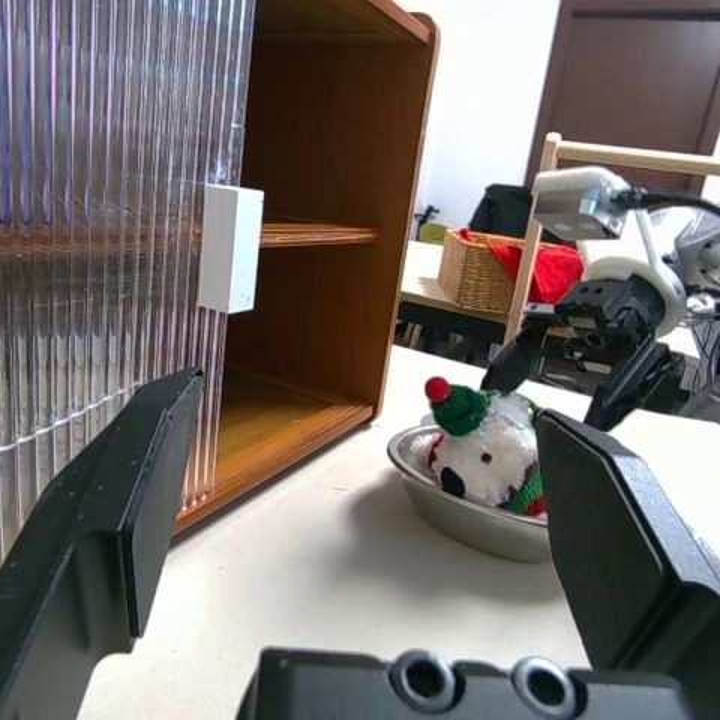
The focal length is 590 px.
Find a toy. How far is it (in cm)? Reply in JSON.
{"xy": [483, 464], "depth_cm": 35.1}
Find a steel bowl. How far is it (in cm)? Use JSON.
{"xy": [510, 536], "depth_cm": 34.7}
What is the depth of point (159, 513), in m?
0.081
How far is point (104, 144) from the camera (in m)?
0.230
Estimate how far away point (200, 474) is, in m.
0.335
